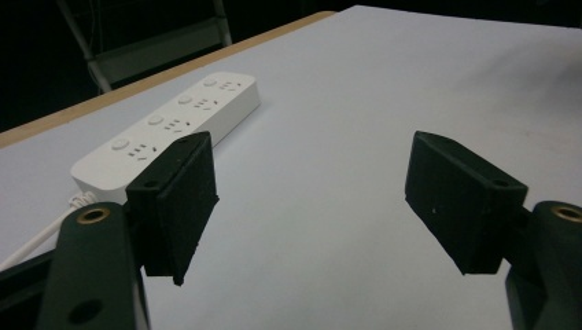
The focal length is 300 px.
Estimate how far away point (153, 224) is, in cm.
7.4
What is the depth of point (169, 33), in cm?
168.2
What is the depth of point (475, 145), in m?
0.266
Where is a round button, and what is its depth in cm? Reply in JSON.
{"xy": [120, 143], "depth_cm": 26.3}
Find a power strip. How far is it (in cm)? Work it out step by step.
Location: (213, 106)
Edges: (89, 190), (255, 81)
Apparent span = sqrt((255 - 89)^2 + (190 - 81)^2) = 199 px
Physical span: about 19.4 cm
Distance from the camera = focal length * physical span / apparent span = 300 * 19.4 / 199 = 29.2 cm
